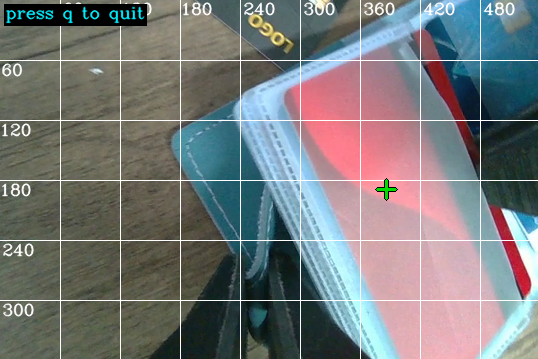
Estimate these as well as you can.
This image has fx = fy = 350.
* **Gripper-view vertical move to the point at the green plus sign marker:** up
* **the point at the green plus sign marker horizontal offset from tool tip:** right: 3.3 centimeters
